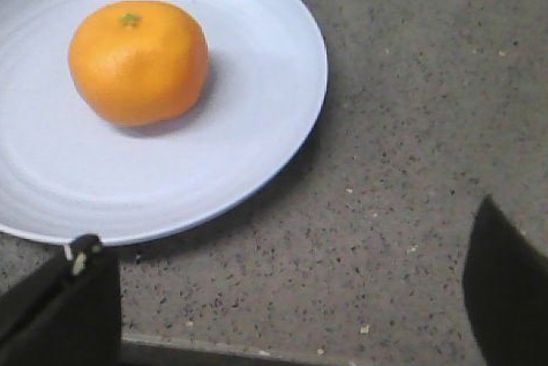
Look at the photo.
**From the fingertips, how far forward (along the gripper axis) is the orange at [137, 58], in cm? Round it.**
19 centimetres

**From the tips of the fingers, how far forward along the approach axis is the plate at [9, 144], in cm? Round it.**
20 centimetres

**What side-to-side motion aligns the claw with the plate at [9, 144], in cm? Round it.**
16 centimetres to the left

